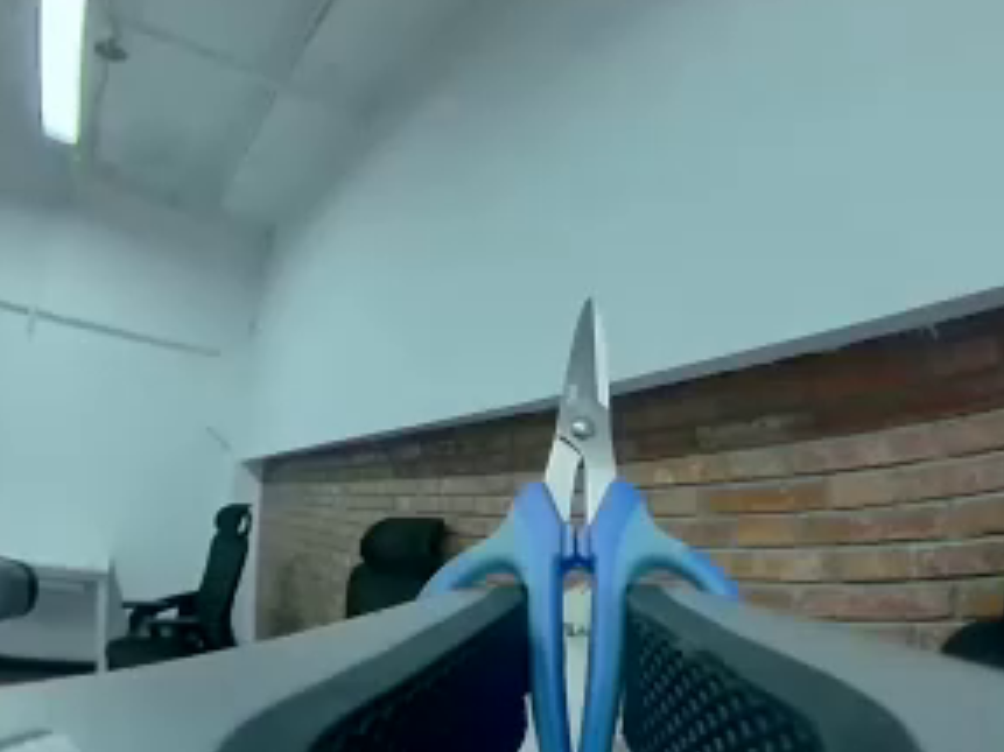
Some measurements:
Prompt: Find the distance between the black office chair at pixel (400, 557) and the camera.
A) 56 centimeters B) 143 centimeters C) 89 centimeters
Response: B

